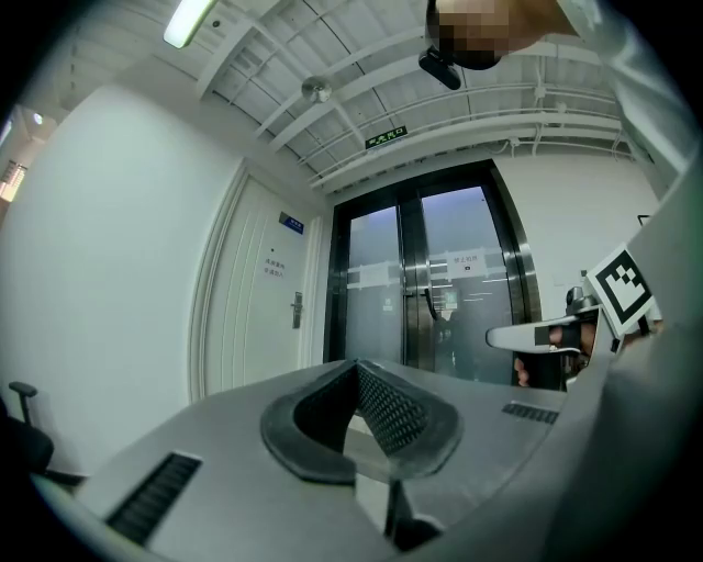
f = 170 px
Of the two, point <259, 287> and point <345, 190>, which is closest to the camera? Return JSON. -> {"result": "point <259, 287>"}
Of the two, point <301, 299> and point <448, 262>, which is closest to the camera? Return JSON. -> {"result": "point <448, 262>"}
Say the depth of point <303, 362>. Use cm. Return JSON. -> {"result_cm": 140}
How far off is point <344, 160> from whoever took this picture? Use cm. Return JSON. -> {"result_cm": 147}
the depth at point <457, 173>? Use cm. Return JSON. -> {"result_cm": 135}
